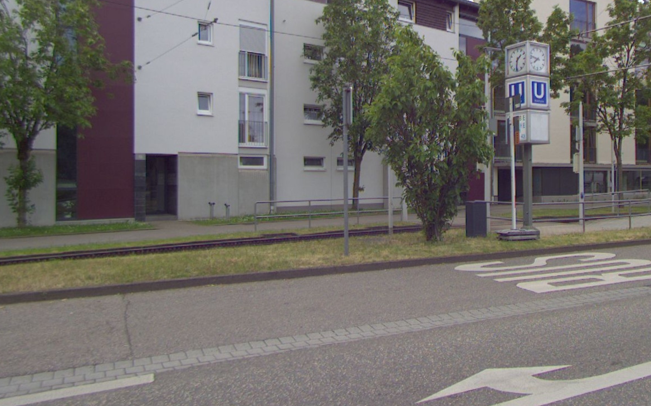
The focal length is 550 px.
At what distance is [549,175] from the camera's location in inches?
1254

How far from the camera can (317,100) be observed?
25.7 metres

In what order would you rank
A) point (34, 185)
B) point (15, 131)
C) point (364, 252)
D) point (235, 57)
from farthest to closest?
point (235, 57) → point (34, 185) → point (15, 131) → point (364, 252)

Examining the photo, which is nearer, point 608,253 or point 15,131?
point 608,253

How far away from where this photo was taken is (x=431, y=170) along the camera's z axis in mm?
10699

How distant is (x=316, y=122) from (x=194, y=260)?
57.1ft

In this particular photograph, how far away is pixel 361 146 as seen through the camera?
24.3 metres

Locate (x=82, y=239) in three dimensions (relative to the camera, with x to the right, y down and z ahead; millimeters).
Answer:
(-5930, 842, 14439)

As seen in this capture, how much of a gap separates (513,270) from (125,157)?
16.2m

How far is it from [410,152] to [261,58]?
14.2 metres

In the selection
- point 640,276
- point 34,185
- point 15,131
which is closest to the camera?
point 640,276

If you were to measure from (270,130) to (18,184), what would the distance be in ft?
31.2

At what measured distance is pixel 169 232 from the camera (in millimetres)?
16023

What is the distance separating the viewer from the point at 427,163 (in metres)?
10.6

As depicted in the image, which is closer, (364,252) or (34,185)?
(364,252)

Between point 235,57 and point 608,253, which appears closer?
point 608,253

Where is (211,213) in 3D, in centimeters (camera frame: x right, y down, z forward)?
(-428, 38, 2170)

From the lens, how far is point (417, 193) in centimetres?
1107

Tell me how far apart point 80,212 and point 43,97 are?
18.1 feet

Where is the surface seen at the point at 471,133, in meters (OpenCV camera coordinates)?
(2.84, -1.30, 10.37)

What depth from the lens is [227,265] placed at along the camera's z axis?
8.74 metres

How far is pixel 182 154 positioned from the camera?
21.9m

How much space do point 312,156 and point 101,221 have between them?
10136 millimetres
